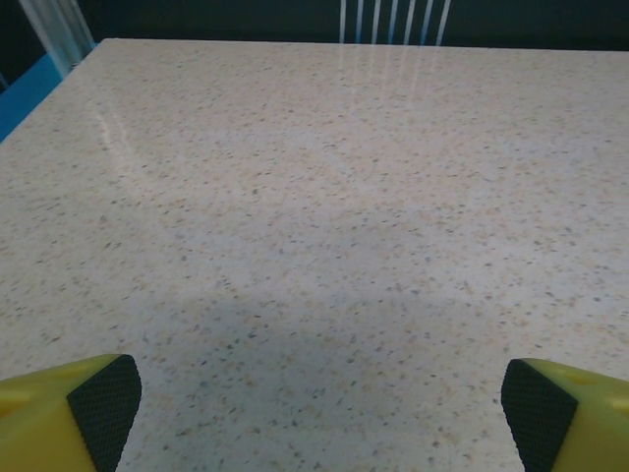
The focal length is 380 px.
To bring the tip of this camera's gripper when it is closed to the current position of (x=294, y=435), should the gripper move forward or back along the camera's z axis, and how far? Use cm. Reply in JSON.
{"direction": "forward", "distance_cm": 7.9}

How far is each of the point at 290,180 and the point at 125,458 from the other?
192mm

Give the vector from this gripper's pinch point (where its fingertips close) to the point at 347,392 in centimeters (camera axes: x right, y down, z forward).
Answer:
(1.5, 4.1, 9.0)

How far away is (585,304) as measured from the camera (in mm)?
213

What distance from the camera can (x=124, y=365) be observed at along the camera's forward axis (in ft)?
0.287

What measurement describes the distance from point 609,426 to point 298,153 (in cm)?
26.7

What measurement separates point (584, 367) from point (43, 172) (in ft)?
1.235

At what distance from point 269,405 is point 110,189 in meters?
0.198

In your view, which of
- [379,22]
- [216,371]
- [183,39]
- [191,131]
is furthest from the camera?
[183,39]

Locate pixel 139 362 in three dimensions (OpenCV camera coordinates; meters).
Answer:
(-0.090, 0.065, 0.194)

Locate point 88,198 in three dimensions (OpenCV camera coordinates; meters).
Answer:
(-0.162, -0.027, 0.273)

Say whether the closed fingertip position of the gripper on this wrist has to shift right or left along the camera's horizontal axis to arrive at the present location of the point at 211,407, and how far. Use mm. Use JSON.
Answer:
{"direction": "left", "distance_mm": 50}

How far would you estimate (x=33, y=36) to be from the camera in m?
0.416

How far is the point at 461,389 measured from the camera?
0.603 feet

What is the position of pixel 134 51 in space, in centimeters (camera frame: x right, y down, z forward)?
(-20.3, -20.6, 42.6)

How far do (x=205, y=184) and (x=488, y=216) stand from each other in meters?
0.200

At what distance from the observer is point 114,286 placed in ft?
0.736

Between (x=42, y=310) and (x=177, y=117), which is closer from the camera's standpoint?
(x=42, y=310)

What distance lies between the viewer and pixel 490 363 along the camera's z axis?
0.629 ft

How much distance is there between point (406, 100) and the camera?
351 mm

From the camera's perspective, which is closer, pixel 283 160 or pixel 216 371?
pixel 216 371

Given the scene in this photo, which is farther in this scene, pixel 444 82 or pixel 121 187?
pixel 444 82

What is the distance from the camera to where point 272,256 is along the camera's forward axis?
237 mm

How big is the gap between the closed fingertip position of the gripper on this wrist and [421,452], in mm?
106

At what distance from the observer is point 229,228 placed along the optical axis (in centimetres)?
25.2

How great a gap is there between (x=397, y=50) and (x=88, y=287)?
0.378 m

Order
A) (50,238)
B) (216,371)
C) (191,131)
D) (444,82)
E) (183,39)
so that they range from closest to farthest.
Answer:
(216,371)
(50,238)
(191,131)
(444,82)
(183,39)
